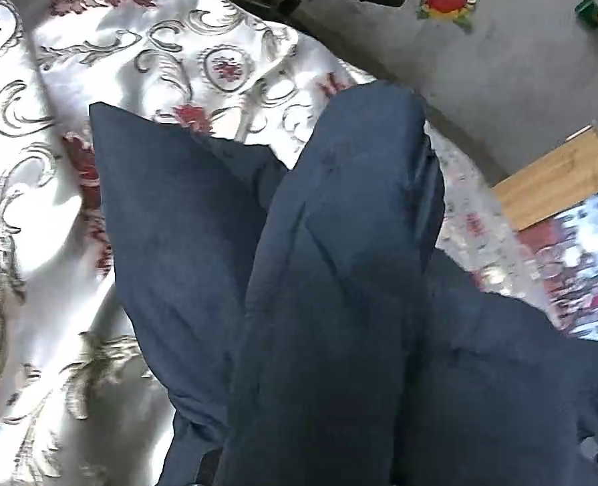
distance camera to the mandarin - mandarin not visible
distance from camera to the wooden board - 51.8 inches
